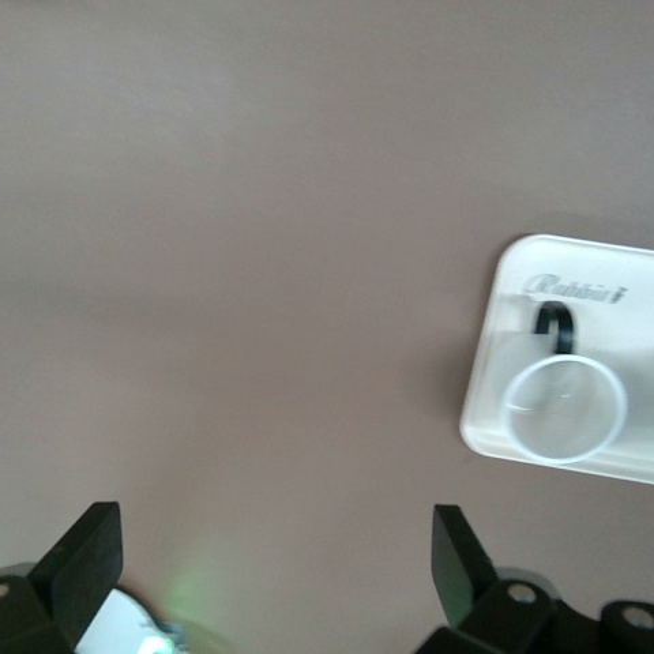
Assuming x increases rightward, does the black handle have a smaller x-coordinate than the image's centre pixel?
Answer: No.
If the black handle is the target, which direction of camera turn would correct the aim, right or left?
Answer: Right.
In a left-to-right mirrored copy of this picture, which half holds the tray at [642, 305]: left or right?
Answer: Left.
